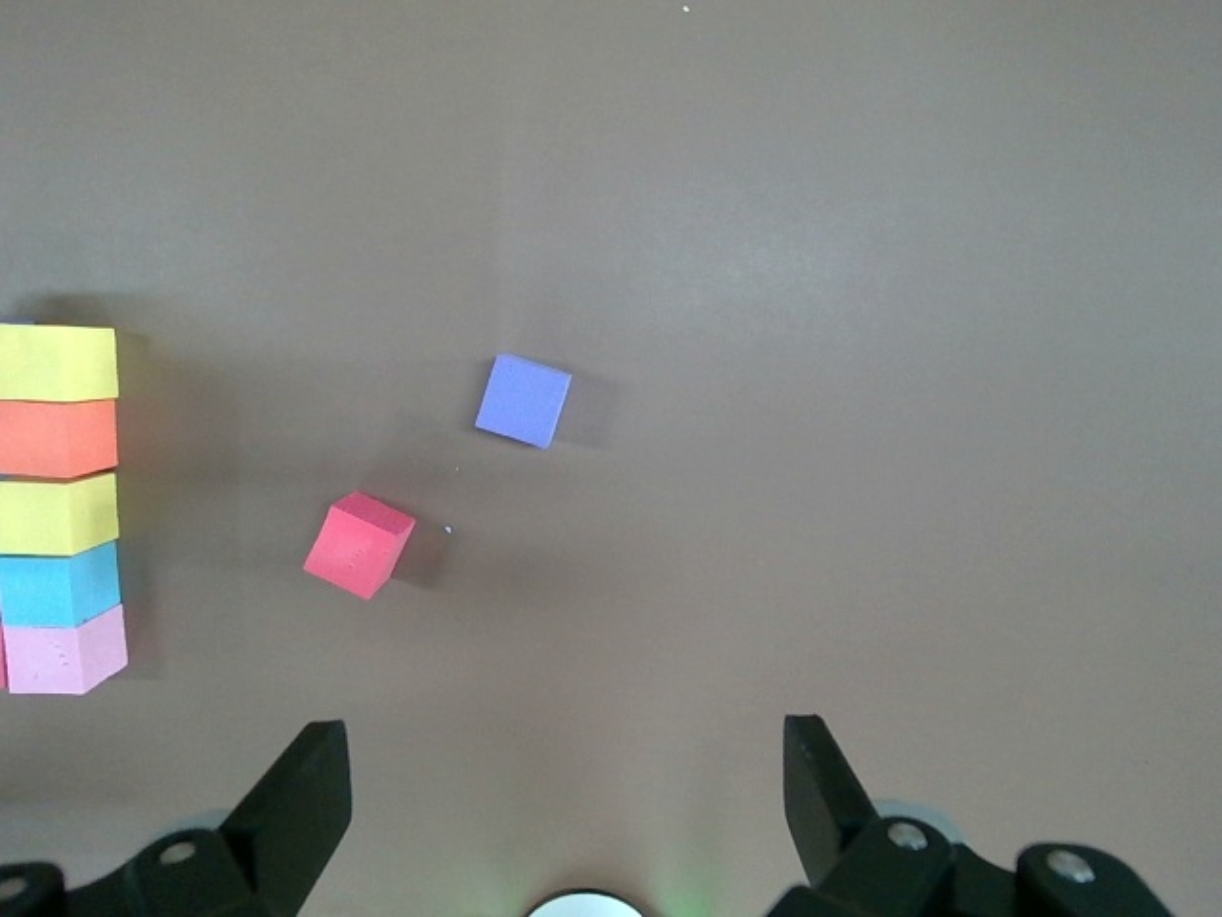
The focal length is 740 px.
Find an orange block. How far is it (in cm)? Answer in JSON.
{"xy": [48, 438], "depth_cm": 58.8}
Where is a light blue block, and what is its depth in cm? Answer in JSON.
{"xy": [44, 591], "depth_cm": 60.5}
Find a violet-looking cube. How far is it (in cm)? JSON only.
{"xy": [524, 400], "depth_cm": 58.5}
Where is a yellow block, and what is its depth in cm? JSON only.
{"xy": [48, 516], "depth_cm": 59.6}
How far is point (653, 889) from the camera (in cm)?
71.6
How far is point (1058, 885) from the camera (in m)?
0.091
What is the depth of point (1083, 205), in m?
0.616
